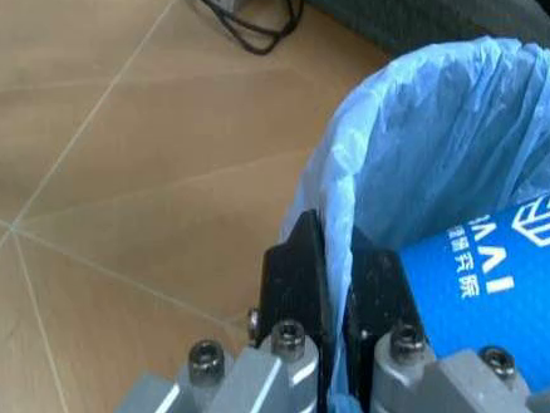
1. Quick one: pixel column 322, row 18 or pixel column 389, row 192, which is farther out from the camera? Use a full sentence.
Of pixel column 389, row 192 and pixel column 322, row 18, the camera is farther from pixel column 322, row 18.
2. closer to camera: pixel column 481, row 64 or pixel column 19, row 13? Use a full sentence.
For pixel column 481, row 64 versus pixel column 19, row 13, closer to the camera is pixel column 481, row 64.
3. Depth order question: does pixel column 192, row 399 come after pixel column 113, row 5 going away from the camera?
No.
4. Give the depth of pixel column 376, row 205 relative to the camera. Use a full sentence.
Pixel column 376, row 205 sits 7.1 inches from the camera.
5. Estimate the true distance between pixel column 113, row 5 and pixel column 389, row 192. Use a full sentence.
A straight line from pixel column 113, row 5 to pixel column 389, row 192 would be 20.9 inches long.
